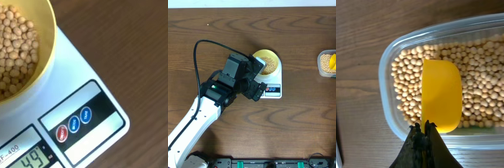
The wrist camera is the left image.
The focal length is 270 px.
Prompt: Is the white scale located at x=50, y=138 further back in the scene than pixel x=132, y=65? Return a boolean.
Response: false

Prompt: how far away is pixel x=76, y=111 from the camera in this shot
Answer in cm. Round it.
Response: about 25 cm

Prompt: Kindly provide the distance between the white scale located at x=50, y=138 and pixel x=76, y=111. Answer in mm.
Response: about 35 mm

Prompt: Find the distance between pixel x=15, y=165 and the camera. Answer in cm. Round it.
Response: about 22 cm

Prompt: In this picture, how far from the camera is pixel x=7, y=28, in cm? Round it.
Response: about 23 cm

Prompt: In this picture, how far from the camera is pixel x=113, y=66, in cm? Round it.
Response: about 29 cm

